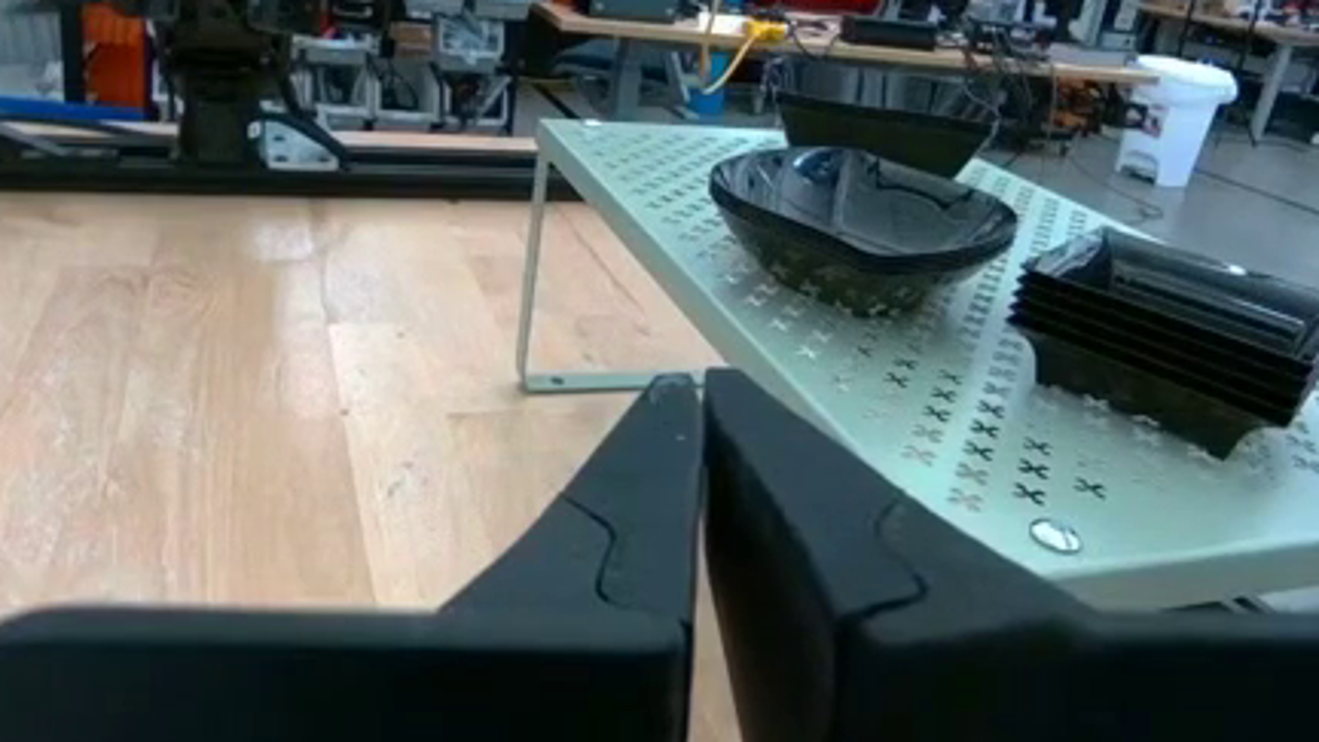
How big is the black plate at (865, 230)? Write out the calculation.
Actual size ~ 8.1 cm
Edges: (708, 184), (976, 269)
Size in the image = sqrt((976 - 708)**2 + (269 - 184)**2) = 281 px
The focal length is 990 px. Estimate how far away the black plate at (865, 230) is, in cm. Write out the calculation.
Distance from the camera = focal length * actual size / size in the image = 990 * 8.1 / 281 = 28.5 cm
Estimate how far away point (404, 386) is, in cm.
48.9
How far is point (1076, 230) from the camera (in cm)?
38.5
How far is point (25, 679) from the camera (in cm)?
3.5
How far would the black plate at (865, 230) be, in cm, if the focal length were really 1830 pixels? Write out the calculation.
Distance from the camera = focal length * actual size / size in the image = 1830 * 8.1 / 281 = 52.8 cm
